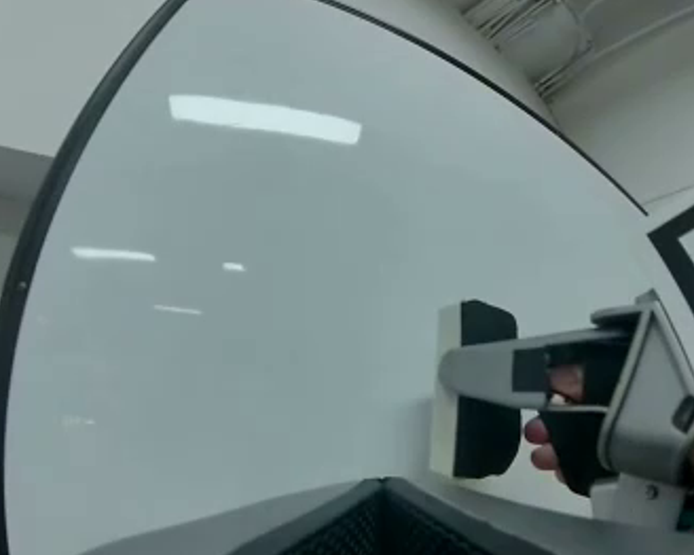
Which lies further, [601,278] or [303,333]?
[601,278]

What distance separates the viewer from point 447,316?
194mm

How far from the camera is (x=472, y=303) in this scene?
0.191m

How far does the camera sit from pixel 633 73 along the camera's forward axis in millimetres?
1297

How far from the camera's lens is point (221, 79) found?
0.276 meters

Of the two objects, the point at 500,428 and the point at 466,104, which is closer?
the point at 500,428

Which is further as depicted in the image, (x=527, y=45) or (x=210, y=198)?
(x=527, y=45)

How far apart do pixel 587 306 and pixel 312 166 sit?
1.348ft

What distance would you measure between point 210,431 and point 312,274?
0.429 feet

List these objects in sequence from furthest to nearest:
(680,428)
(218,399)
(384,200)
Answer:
1. (384,200)
2. (218,399)
3. (680,428)

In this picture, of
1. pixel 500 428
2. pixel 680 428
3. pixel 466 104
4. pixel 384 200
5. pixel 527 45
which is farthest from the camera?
pixel 527 45

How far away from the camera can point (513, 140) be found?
0.437m

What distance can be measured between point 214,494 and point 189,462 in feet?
0.084

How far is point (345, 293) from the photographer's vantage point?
9.80 inches

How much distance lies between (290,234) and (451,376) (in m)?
0.159

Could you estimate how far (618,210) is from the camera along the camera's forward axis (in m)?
0.562

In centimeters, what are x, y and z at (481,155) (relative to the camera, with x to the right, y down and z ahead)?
(16.9, -16.2, 38.6)

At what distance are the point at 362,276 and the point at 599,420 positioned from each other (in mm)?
193

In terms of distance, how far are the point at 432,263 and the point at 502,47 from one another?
194.8 cm

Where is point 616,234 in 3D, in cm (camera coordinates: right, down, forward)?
(53.6, -10.7, 51.6)

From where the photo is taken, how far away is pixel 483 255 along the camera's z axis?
32.3cm

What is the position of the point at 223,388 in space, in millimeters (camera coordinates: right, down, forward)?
(-82, 70, 195)

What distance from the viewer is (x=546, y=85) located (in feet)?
5.338
